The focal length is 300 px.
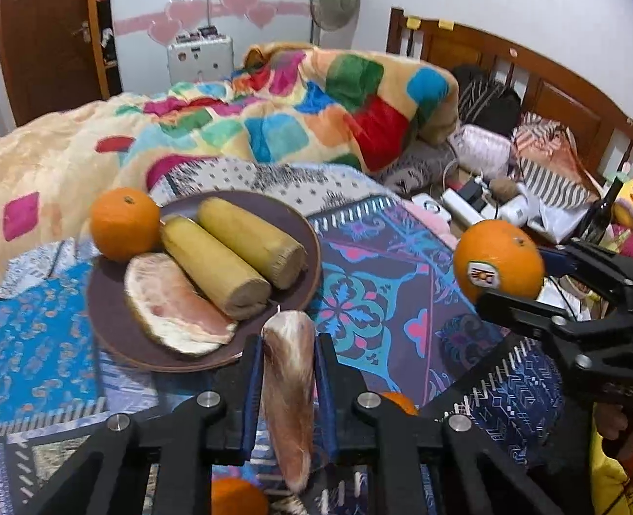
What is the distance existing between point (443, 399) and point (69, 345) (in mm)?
283

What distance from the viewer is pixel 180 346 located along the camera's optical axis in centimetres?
15.9

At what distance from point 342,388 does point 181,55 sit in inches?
68.55

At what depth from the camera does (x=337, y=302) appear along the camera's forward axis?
224mm

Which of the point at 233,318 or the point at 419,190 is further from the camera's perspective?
the point at 419,190

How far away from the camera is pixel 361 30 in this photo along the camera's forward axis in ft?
4.845

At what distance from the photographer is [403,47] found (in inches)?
50.83

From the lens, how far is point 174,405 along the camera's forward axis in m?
0.155

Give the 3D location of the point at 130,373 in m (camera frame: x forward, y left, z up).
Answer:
(0.166, 0.127, -0.080)

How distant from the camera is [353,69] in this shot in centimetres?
60.4

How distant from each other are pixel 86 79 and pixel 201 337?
2583mm

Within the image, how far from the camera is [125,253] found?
0.682 feet

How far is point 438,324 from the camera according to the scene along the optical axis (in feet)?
0.704

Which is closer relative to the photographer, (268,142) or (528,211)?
(268,142)

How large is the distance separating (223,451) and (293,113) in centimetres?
63.7

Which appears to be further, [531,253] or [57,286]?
[57,286]

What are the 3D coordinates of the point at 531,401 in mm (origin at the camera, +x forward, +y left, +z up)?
(165, -168, -106)

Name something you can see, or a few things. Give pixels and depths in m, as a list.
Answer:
- peeled pomelo wedge [288,391]: 0.104 m
- brown plate [303,225]: 0.253 m
- orange [124,223]: 0.198 m
- colourful blanket [289,114]: 0.586 m
